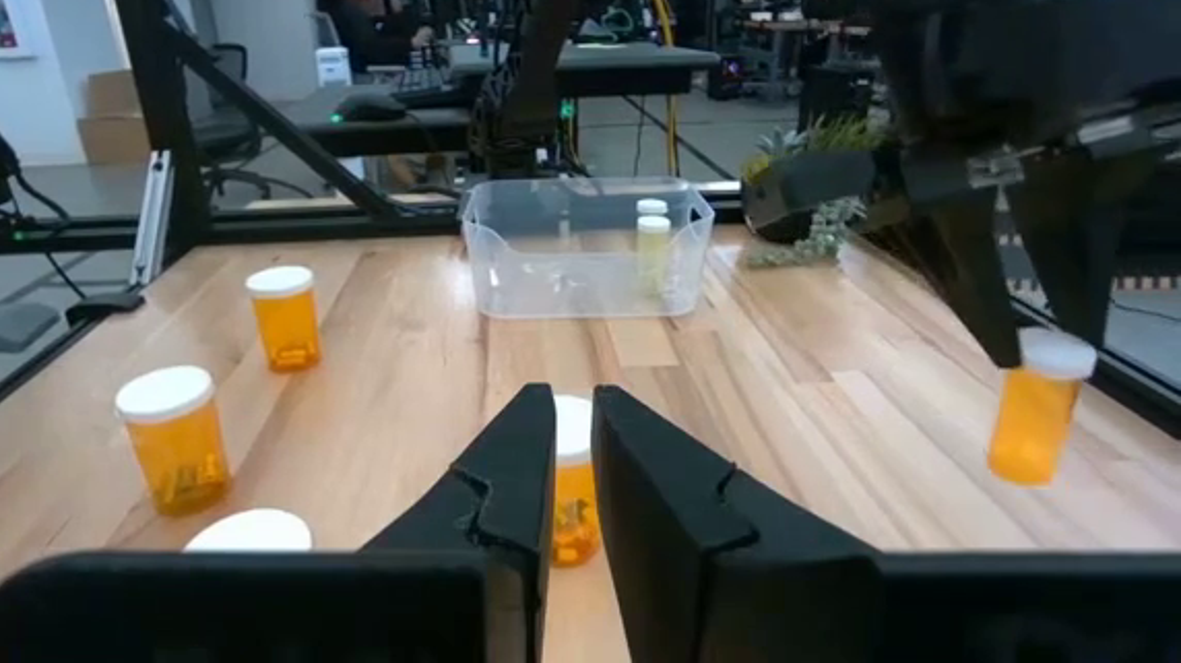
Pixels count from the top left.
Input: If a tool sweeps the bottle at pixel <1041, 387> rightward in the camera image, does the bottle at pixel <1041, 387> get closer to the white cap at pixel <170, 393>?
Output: no
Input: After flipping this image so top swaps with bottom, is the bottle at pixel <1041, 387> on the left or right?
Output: right
